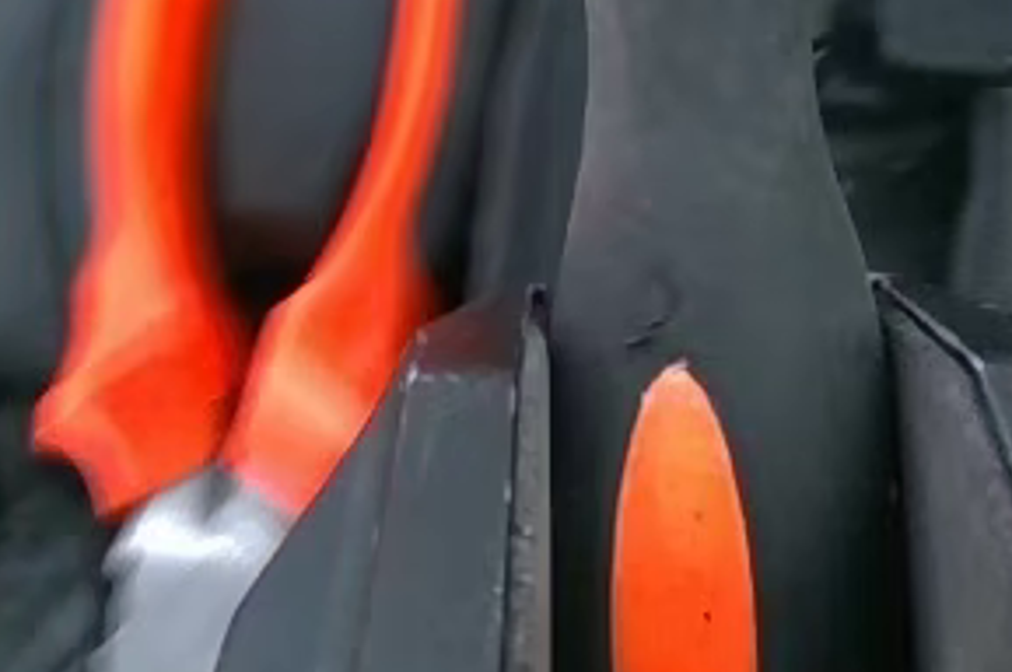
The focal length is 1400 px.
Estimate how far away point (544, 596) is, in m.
0.069
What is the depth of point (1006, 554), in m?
0.066
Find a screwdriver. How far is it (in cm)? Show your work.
Position in the image: (691, 470)
Edges: (569, 241), (859, 241)
Size in pixels = 859 − 569 = 290 px
Physical size ≈ 1.8 cm
Distance from the camera = focal length × physical size / size in pixels = 1400 × 1.8 / 290 = 8.7 cm
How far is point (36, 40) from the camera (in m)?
0.157
